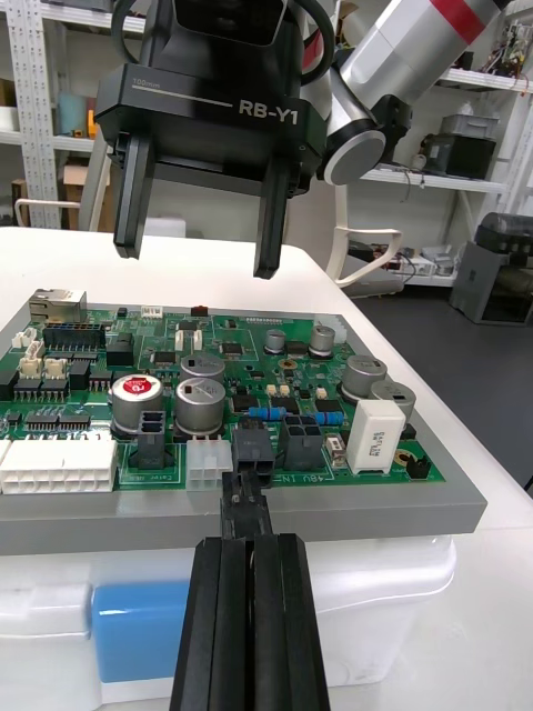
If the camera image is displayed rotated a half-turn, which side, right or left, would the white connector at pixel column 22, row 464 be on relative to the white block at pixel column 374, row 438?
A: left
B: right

B

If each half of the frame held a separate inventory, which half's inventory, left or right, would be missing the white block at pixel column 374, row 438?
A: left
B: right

A

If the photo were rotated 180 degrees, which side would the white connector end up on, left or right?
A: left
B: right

B

